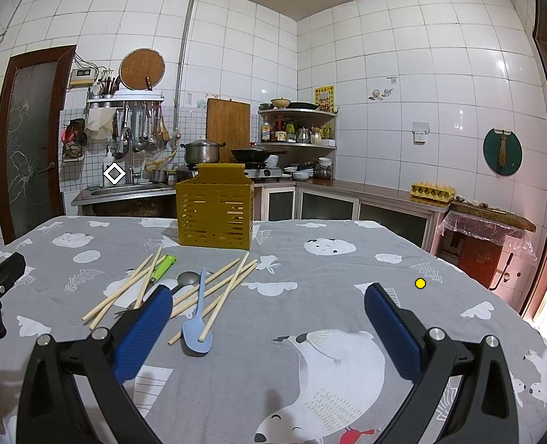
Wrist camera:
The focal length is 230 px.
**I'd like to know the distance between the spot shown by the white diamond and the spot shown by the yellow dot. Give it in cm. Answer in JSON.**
{"answer_cm": 177.8}

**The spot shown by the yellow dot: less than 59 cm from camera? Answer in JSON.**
{"answer": true}

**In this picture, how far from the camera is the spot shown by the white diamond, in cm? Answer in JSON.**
{"answer_cm": 135.2}

